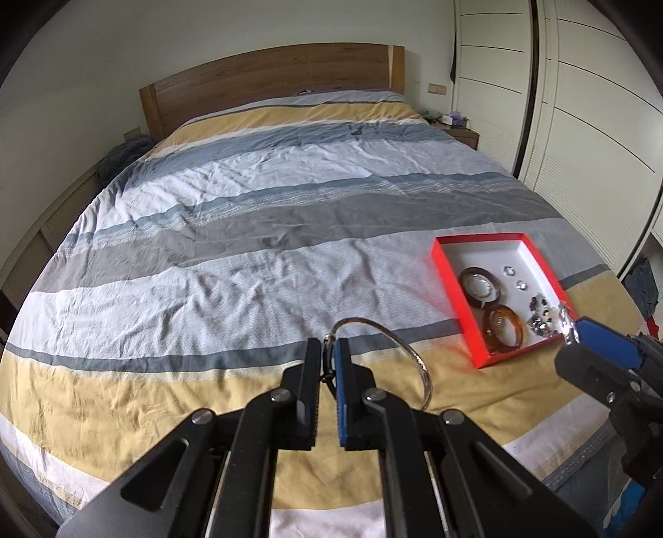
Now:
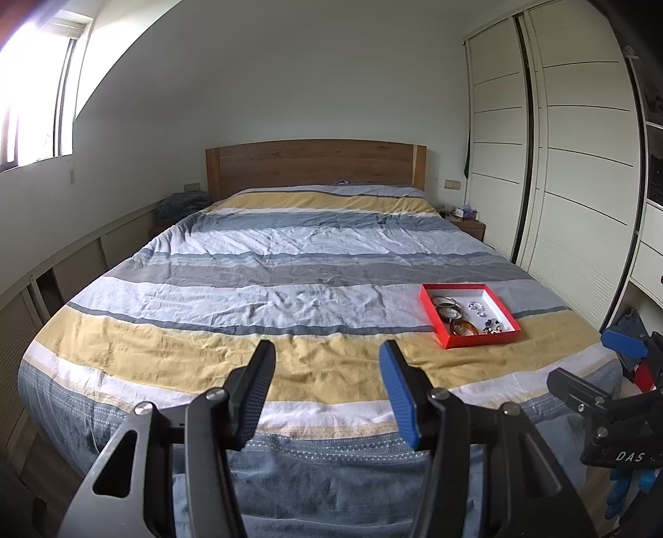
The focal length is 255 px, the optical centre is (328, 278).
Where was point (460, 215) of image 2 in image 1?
[449, 123]
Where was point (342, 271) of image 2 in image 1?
[302, 216]
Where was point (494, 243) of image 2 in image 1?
[491, 155]
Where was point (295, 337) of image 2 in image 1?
[228, 376]
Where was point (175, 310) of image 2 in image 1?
[85, 333]
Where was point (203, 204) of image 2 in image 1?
[145, 150]
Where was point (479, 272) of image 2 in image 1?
[501, 205]
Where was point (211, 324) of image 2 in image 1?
[120, 355]
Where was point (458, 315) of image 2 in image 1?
[492, 290]
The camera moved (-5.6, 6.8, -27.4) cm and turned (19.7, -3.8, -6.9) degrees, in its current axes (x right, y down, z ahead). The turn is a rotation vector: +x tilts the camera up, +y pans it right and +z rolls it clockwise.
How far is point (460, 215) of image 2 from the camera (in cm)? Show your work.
Match in image 1: (449, 123)
Lens distortion: too large to triangulate
Estimated depth ~ 195.3 cm
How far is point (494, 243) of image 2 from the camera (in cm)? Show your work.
Match in image 1: (491, 155)
Lens distortion: too large to triangulate
Estimated depth ~ 173.7 cm
